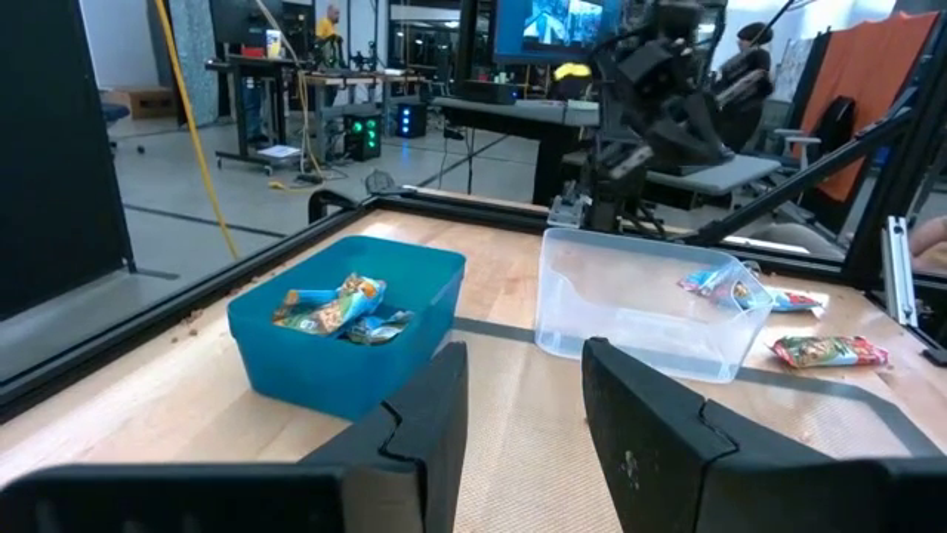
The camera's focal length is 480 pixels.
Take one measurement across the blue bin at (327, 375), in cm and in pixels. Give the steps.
Actual size ≈ 20.0 cm
Edges: (252, 383), (463, 265)
Size in pixels = √((463 - 252)² + (383 - 265)²) = 242 px
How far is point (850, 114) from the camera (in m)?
3.457
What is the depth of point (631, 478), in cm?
8.1
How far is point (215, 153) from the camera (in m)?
4.130
